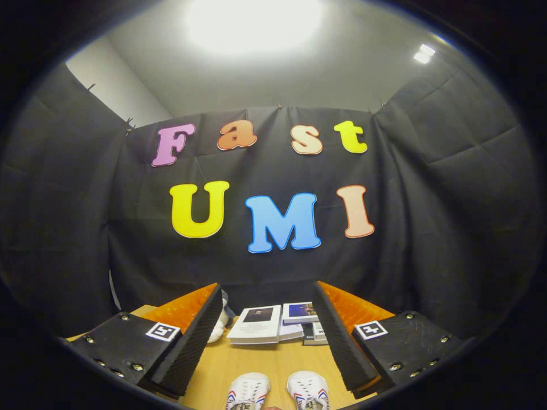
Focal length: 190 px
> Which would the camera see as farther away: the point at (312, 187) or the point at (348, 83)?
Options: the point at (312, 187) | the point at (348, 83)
the point at (348, 83)
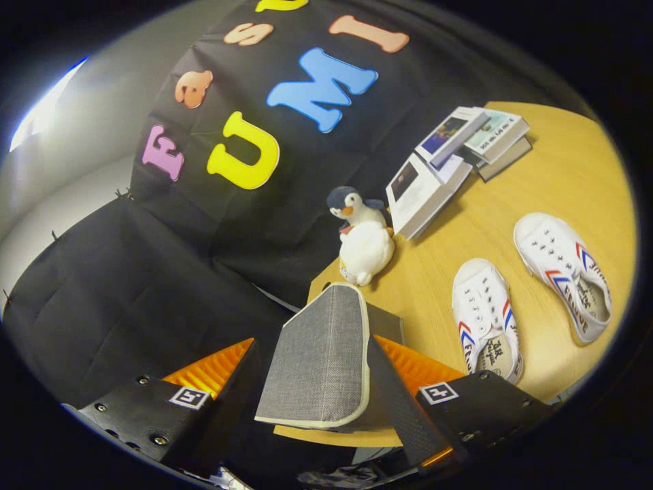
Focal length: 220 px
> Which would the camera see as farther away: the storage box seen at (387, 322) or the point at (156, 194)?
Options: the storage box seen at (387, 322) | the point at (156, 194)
the point at (156, 194)
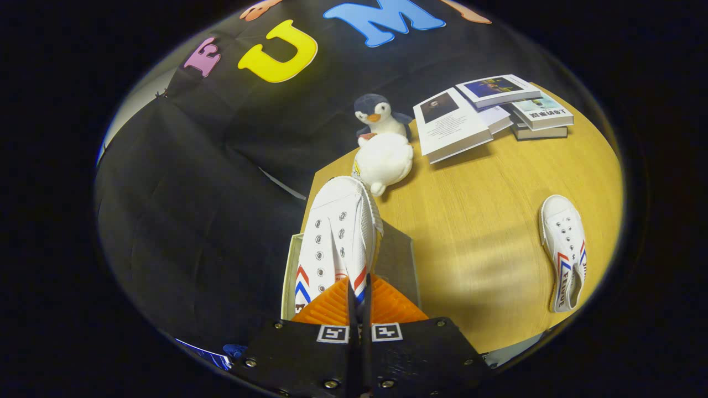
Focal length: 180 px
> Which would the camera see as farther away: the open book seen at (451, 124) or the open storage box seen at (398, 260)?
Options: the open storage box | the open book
the open book
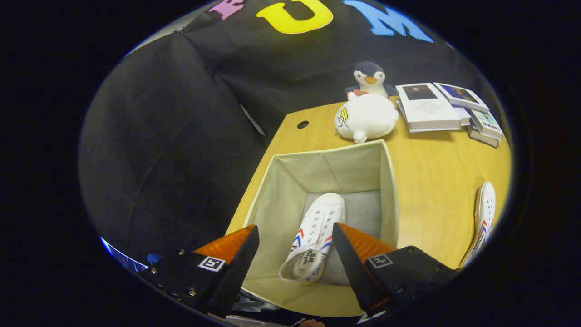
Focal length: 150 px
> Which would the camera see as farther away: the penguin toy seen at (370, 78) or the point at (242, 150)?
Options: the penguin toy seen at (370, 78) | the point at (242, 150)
the point at (242, 150)
